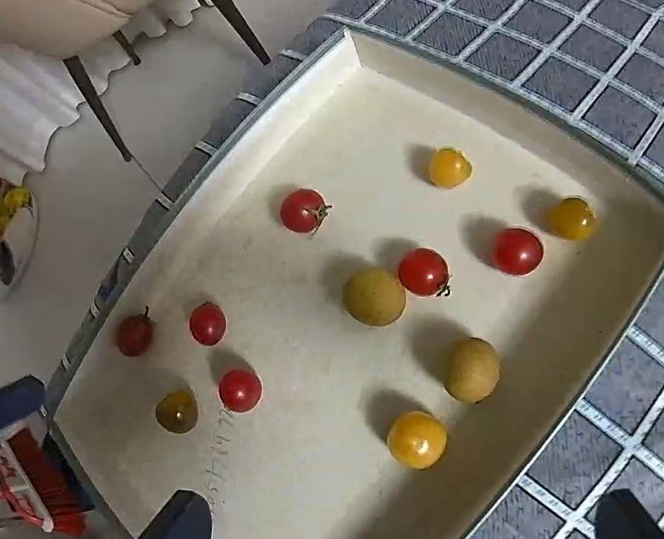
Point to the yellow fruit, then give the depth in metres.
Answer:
(417,439), 0.170 metres

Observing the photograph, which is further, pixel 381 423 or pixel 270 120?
pixel 270 120

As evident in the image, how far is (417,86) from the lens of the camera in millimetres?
244

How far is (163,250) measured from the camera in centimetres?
24.3

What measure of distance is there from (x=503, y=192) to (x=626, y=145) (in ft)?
0.251

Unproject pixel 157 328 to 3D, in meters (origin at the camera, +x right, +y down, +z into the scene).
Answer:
(-0.102, 0.030, 0.251)

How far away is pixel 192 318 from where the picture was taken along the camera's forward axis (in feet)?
0.742

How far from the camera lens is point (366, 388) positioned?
0.664ft

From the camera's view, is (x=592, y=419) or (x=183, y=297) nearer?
(x=592, y=419)

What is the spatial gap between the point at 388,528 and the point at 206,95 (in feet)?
3.767

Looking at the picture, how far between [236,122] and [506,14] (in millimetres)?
185

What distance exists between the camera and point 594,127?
0.210 m

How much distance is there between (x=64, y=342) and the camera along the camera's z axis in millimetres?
1034

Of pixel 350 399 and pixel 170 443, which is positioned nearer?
pixel 350 399

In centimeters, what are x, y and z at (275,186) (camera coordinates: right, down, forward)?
(-3.2, -4.7, 25.4)

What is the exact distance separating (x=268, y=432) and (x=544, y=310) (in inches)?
5.57

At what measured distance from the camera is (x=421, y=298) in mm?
207

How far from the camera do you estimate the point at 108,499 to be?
20.5 cm
